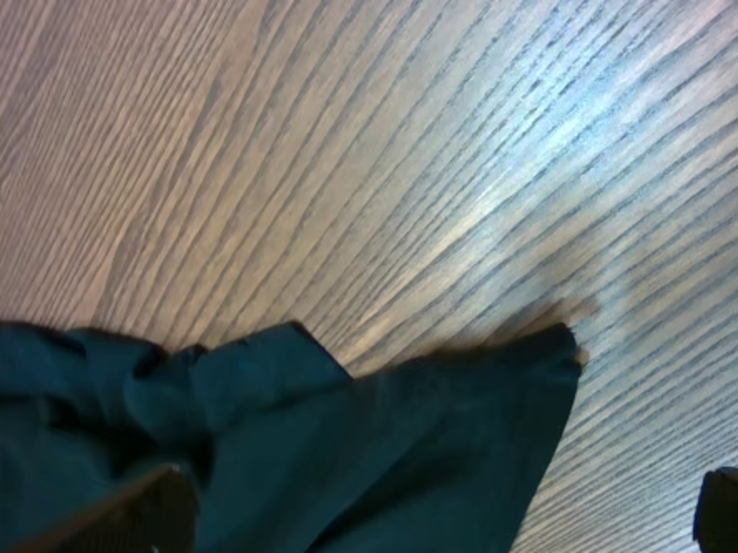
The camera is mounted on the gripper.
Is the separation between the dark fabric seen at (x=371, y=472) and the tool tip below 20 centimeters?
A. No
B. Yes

B

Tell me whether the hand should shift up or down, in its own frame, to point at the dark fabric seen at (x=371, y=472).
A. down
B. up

A

